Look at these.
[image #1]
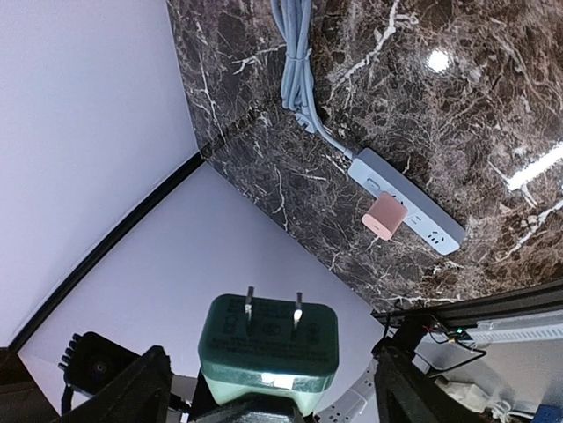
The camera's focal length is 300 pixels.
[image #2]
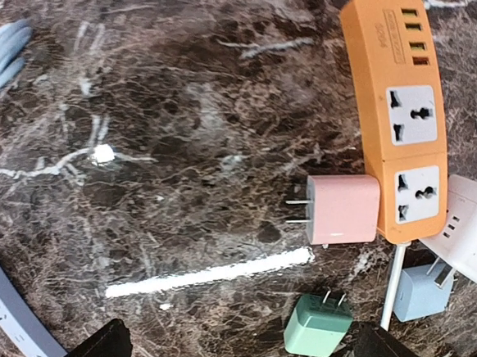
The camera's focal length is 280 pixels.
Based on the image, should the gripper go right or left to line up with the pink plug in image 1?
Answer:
Right
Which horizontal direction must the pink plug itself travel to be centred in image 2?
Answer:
Left
